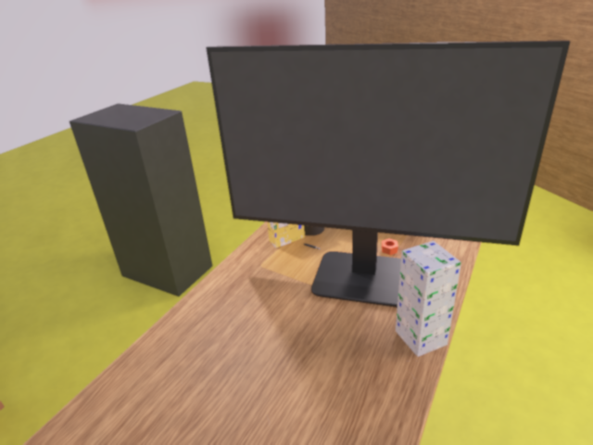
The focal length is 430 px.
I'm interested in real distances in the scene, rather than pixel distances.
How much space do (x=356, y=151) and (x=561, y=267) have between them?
213.1 cm

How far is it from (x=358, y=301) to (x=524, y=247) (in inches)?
82.20

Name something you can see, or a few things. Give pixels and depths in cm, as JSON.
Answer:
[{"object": "nut", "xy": [389, 247], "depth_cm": 108.2}, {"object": "monitor", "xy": [385, 144], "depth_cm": 82.7}, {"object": "box", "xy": [426, 297], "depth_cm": 73.7}]

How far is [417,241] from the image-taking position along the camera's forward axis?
3.713ft

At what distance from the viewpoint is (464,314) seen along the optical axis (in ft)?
7.118

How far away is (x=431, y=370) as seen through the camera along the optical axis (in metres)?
0.784

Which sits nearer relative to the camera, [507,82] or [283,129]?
[507,82]

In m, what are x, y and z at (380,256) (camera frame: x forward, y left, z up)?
(1.069, -0.207, -0.083)

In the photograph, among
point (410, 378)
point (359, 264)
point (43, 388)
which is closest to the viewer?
point (410, 378)

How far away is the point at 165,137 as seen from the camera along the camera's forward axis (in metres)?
2.080

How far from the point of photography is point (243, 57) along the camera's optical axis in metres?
0.815

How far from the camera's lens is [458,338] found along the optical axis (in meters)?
2.039

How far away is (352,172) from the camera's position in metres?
0.877

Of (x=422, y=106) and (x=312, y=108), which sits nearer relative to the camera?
(x=422, y=106)

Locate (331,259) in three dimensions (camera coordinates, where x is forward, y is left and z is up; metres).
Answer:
(1.071, -0.086, -0.090)

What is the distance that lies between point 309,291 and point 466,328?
55.18 inches

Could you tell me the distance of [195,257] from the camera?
97.43 inches

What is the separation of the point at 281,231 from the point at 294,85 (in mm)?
420
